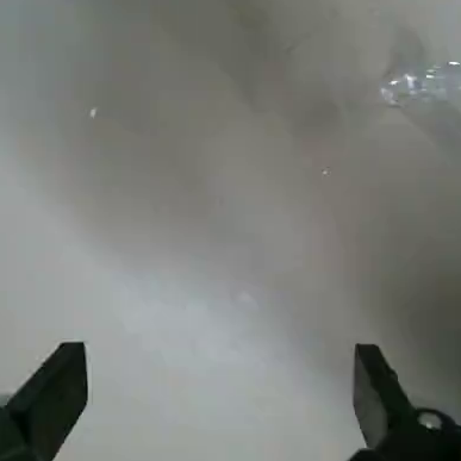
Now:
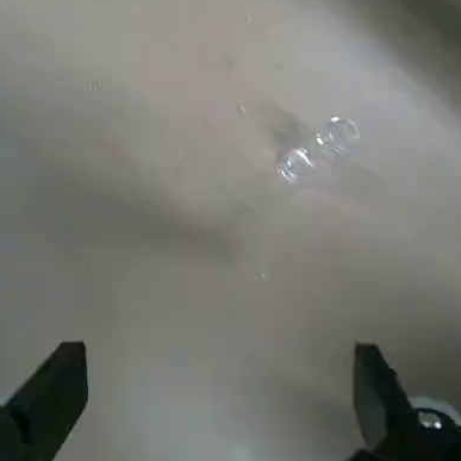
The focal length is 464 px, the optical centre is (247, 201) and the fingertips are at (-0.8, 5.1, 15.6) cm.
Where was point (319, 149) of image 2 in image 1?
[426, 83]
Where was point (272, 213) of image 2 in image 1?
[357, 123]
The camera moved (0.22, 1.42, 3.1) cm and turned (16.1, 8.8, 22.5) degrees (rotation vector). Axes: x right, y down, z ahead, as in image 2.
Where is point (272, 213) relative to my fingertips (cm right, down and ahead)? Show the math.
Same point in image 1: (357, 123)
Lens distortion: small
With the camera's turn undone = (357, 123) rotated by (-16.1, -8.8, -22.5) degrees = (272, 230)
Disparity in y = 230 - 213 = 17 px
Pixels from centre = 230 - 201 = 29 px
Depth = (focal length * move down - pixels from centre * move ahead) / disparity = (464 * 1.42 - 29 * 3.1) / 17 = (658.88 - 89.9) / 17 = 568.98 / 17 = 33.5 cm
Right of the camera = (x - centre x) * depth / focal length = (272 - 247) * 33.5 / 464 = 1.8 cm
Down from the camera = (y - centre y) * depth / focal length = (213 - 201) * 33.5 / 464 = 0.9 cm
From the fingertips = (right, down, depth) - fingertips = (1.8, 0.9, 33.5) - (-0.8, 5.1, 15.6) = (2.6, -4.2, 17.9) cm
Would the fingertips close on that exact spot? no
